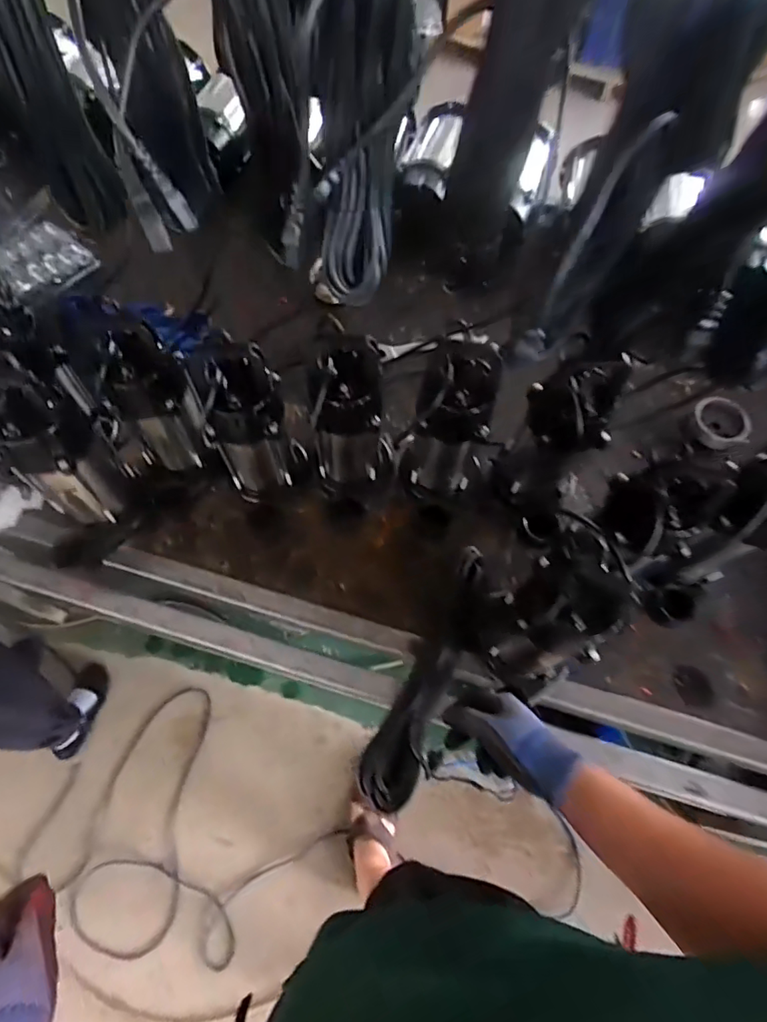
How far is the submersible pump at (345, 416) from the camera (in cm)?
71.0
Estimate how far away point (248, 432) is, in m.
0.646
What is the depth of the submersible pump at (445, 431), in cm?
70.5
